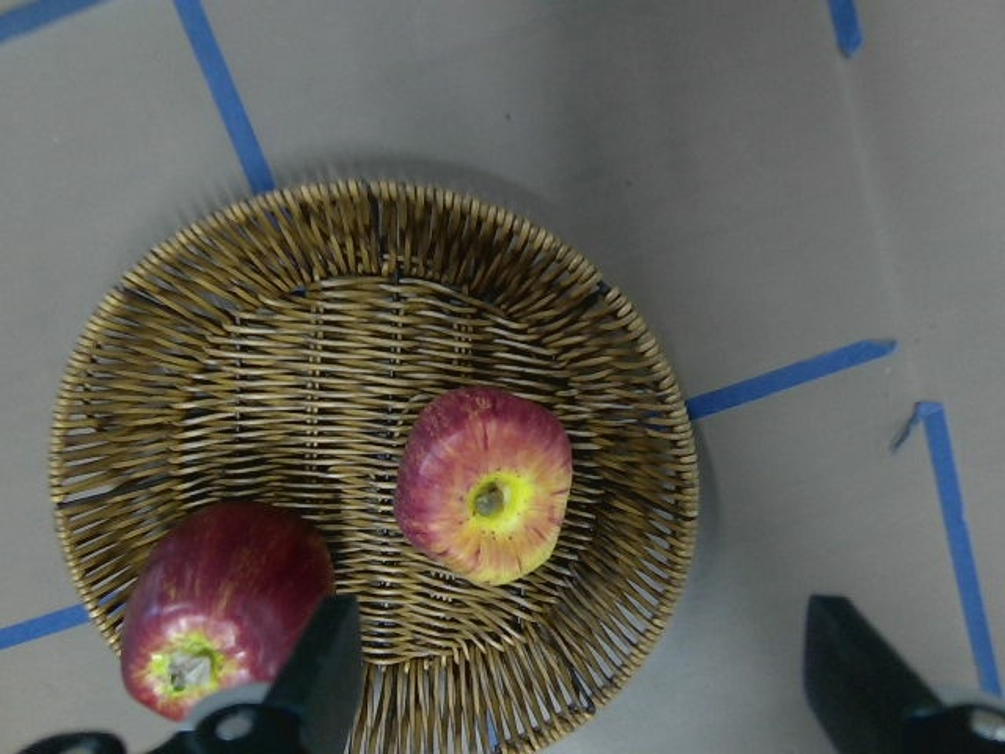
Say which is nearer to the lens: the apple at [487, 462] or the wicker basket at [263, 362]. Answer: The apple.
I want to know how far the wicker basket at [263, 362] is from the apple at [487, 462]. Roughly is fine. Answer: 11 cm.
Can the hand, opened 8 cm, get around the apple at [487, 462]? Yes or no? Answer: Yes.
